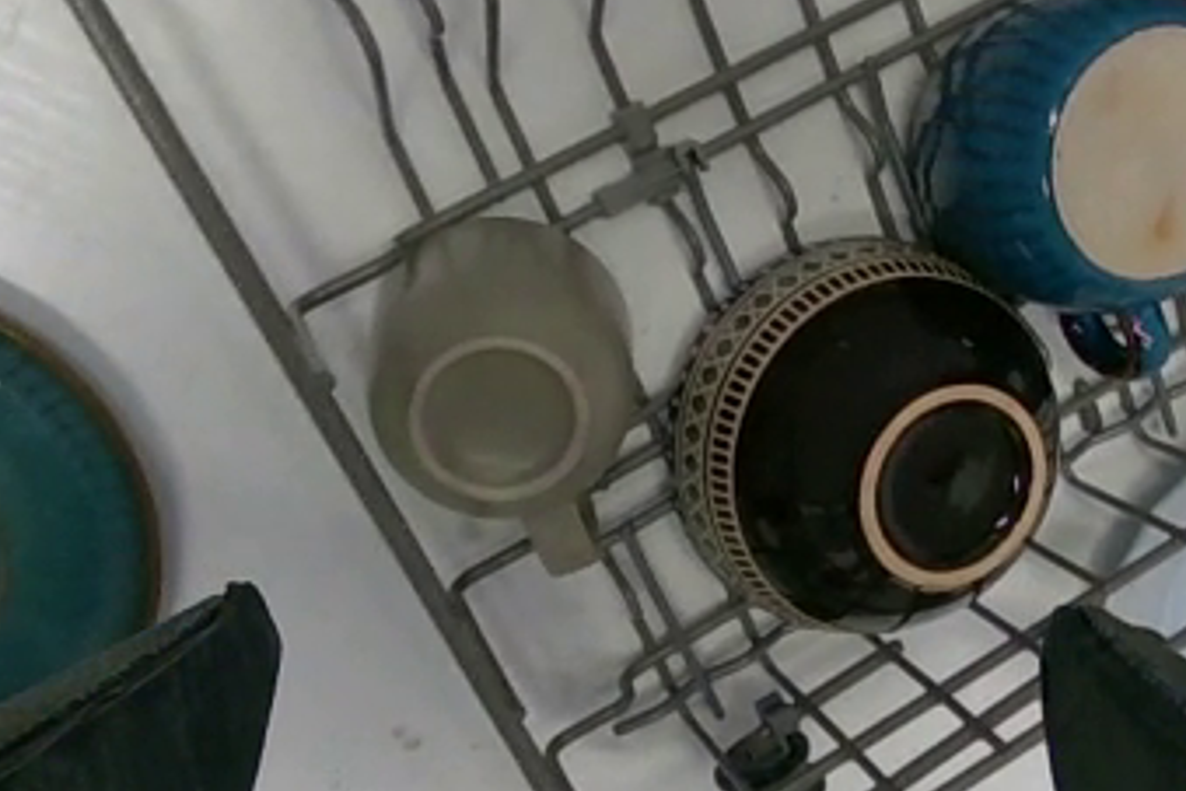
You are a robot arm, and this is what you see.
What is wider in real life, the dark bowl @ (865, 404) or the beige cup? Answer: dark bowl
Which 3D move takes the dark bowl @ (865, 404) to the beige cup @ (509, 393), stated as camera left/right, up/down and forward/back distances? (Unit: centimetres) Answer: left: 8.3 / up: 0.1 / back: 3.2
